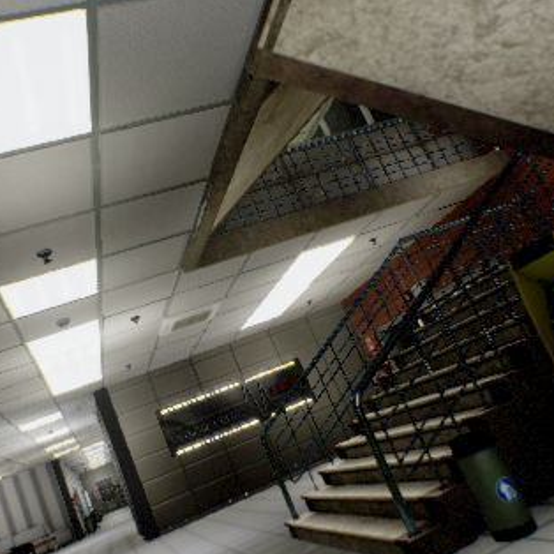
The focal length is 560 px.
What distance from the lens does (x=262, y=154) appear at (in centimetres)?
634

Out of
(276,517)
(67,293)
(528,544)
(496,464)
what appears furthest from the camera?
(276,517)

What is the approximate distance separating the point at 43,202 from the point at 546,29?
3.27 meters

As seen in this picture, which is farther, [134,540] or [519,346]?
[134,540]

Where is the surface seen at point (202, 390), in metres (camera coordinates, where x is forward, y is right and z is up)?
(12.18, -1.72, -2.56)

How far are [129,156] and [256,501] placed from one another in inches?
318

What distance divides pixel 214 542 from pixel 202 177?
5.30 meters

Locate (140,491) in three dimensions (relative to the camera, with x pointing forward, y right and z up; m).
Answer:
(11.00, -2.85, -4.44)

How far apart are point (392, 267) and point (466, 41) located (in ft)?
28.0

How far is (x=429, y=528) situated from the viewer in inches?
144

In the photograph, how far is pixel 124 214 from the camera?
4796 mm

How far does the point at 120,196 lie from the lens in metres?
4.49

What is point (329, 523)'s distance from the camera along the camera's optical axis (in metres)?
5.01

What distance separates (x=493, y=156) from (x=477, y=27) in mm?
5593

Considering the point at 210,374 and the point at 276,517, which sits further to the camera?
the point at 210,374

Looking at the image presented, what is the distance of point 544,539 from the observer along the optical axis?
3.28 metres

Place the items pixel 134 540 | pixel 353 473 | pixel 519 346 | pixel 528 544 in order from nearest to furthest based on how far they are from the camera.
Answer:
pixel 528 544 → pixel 519 346 → pixel 353 473 → pixel 134 540

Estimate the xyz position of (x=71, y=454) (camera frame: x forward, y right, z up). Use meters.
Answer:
(22.02, -8.62, -7.42)

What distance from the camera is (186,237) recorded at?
5873 millimetres

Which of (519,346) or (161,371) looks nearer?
(519,346)

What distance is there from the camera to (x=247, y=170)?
20.4ft

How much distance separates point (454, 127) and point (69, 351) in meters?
6.13

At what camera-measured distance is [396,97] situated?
12.5 ft
